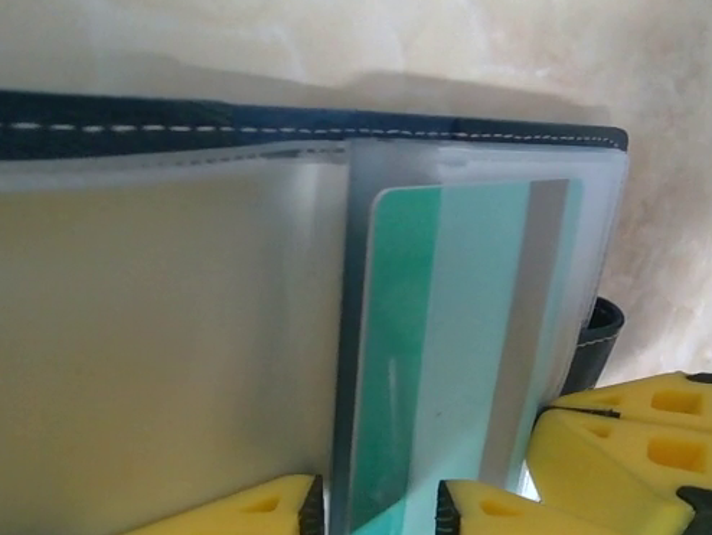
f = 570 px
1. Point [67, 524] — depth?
69 millimeters
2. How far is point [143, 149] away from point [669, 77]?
143 millimeters
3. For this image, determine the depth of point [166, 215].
72 millimeters
